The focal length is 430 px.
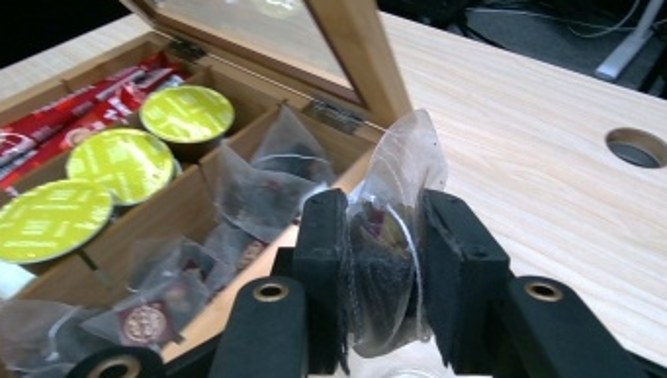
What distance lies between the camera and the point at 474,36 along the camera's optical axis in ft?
5.696

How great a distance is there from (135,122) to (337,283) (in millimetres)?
232

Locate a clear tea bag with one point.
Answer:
[390,245]

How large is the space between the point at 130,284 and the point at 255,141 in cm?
10.1

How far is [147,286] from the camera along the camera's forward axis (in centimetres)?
20.3

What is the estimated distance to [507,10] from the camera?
1.895 m

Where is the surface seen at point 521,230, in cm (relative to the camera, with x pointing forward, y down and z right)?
(28.4, 2.8, 12.7)

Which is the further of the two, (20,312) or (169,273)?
(169,273)

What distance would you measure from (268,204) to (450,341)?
15.5cm

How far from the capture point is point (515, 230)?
0.284 metres

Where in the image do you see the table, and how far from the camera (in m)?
(617, 245), 0.273 m

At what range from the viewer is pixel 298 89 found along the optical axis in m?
0.266

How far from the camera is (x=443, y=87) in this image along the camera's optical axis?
0.402m

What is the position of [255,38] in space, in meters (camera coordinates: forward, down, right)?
(0.258, -0.090, -0.047)

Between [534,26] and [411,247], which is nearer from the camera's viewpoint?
[411,247]

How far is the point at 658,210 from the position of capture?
0.292 meters

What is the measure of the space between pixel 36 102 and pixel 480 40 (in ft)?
5.671

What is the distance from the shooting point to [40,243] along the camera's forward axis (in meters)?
0.186
